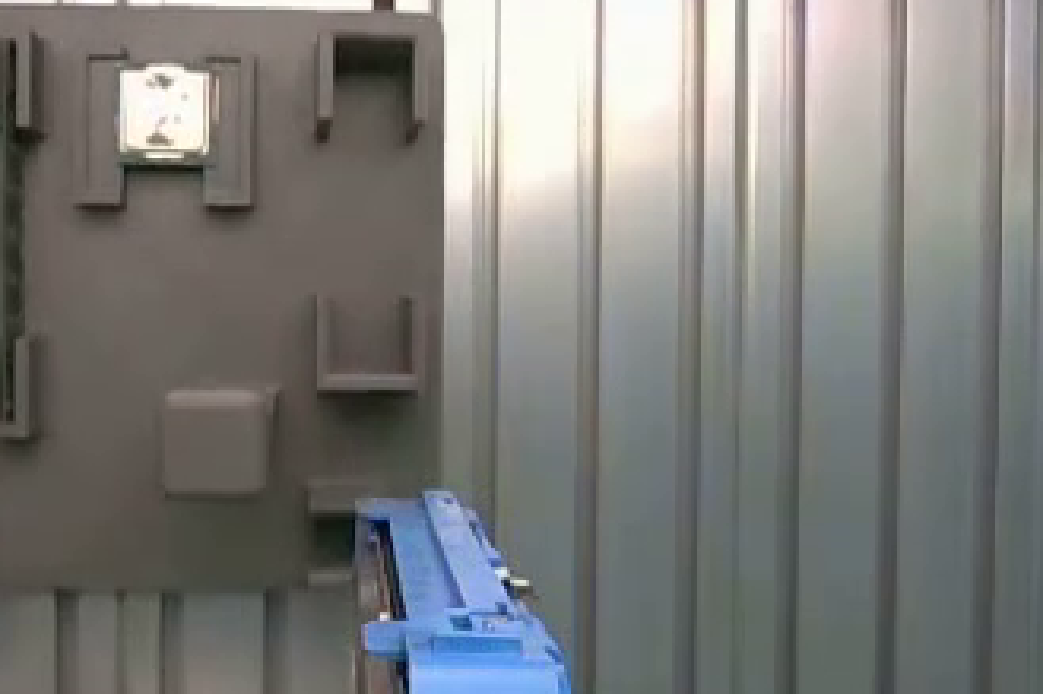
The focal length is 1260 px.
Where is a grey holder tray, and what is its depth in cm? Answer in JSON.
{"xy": [166, 223], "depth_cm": 46.3}
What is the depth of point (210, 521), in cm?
46.9
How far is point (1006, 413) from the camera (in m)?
0.486
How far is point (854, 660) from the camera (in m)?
0.485
